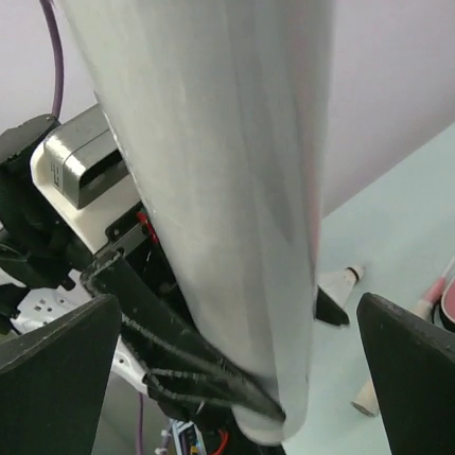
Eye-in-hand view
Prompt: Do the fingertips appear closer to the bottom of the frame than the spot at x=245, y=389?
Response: no

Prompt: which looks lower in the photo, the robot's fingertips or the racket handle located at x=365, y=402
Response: the racket handle located at x=365, y=402

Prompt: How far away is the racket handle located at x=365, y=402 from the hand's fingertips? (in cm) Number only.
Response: 39

